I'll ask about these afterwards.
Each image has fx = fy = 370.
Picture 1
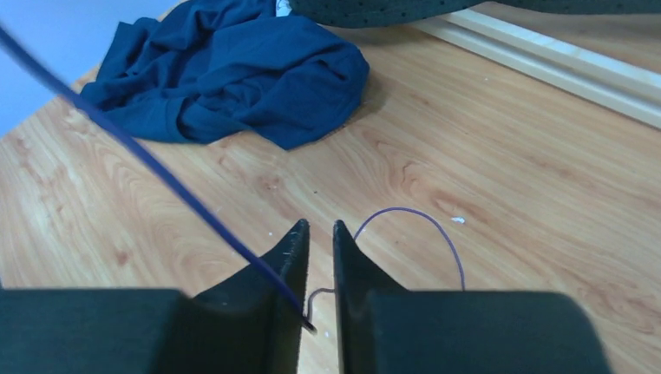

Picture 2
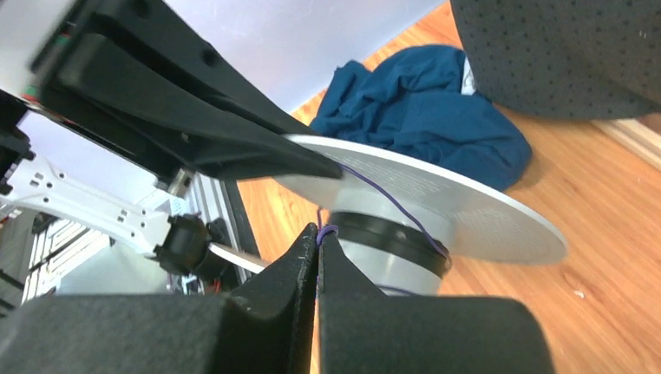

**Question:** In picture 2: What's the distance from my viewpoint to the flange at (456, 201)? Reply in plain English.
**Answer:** It's roughly 6.8 in from the lens.

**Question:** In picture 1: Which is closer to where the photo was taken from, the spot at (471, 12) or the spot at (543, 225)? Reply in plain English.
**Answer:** the spot at (543, 225)

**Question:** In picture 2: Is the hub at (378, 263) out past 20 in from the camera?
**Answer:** No

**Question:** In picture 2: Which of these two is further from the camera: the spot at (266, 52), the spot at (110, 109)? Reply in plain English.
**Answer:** Farther: the spot at (266, 52)

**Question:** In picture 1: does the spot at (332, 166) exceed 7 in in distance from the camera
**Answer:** Yes

